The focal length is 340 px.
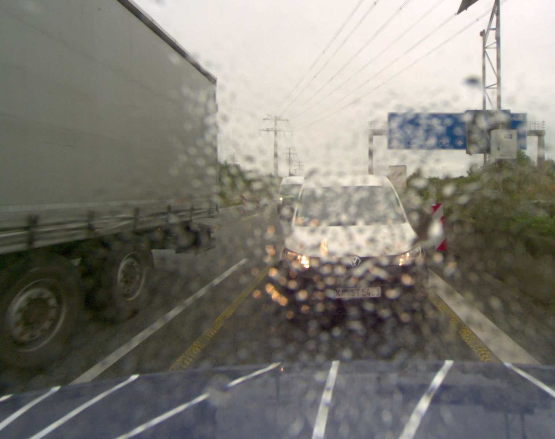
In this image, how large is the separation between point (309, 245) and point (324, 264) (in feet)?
1.69

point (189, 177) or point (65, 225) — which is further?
point (189, 177)

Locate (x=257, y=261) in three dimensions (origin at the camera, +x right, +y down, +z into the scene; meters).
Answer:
(-0.37, 0.99, 8.45)

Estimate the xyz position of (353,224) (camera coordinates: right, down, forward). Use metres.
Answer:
(1.30, 0.08, 5.42)

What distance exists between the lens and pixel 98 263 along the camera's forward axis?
13.7 ft

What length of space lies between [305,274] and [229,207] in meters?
35.2

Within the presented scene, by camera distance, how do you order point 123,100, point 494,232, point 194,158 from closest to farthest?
1. point 123,100
2. point 494,232
3. point 194,158

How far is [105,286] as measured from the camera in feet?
13.8

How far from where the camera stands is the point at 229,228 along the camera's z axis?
16.2 m

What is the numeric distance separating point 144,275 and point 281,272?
206 centimetres

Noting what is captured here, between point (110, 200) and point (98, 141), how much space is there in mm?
651

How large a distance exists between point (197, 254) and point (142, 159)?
2355mm

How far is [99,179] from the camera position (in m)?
3.99

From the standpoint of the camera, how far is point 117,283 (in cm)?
453

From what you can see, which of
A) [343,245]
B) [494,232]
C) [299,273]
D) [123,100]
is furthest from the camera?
[494,232]

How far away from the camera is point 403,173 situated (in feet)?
73.4

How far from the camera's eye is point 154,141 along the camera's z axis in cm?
500

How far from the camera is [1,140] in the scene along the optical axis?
2960 millimetres

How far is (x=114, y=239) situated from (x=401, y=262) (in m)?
3.23

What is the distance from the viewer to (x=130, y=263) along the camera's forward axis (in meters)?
4.62

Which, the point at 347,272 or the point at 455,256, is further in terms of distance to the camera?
the point at 455,256

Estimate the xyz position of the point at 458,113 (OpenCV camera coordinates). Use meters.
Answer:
(20.77, -12.01, 34.48)

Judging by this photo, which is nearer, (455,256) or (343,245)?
(343,245)
